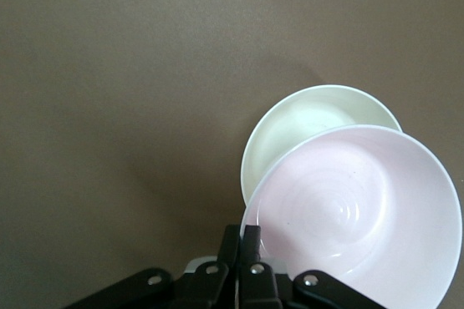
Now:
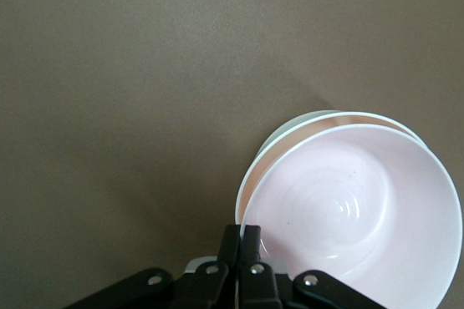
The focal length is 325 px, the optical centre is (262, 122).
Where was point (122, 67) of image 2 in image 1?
[132, 68]
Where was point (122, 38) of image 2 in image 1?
[132, 43]
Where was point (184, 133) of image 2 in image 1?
[189, 126]
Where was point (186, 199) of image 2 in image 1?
[191, 185]
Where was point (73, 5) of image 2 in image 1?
[88, 13]
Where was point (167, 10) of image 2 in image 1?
[172, 16]
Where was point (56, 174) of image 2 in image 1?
[77, 164]
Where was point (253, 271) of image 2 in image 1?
on the gripper
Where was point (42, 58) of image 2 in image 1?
[61, 61]
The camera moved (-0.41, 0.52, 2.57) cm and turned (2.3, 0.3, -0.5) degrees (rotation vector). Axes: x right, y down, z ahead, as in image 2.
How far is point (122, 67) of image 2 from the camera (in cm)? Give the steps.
Same point in image 1: (132, 68)
Lens distortion: small
With the camera's turn undone = (132, 68) rotated by (-2.3, -0.3, 0.5) degrees = (131, 80)
Shift in y = 80 - 67 = 13 px
Pixels from centre = 80 - 122 = -42 px
Depth = (focal length * move down - pixels from centre * move ahead) / shift = (325 * 0.52 - (-42) * 2.57) / 13 = (169 - (-107.94)) / 13 = 276.94 / 13 = 21.3 cm
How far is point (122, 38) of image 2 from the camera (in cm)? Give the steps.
Same point in image 1: (132, 43)
Lens distortion: small
With the camera's turn undone = (132, 43) rotated by (-2.3, -0.3, 0.5) degrees = (132, 55)
Shift in y = 55 - 38 = 17 px
Pixels from centre = 55 - 122 = -67 px
Depth = (focal length * move down - pixels from centre * move ahead) / shift = (325 * 0.52 - (-67) * 2.57) / 17 = (169 - (-172.19)) / 17 = 341.19 / 17 = 20.1 cm
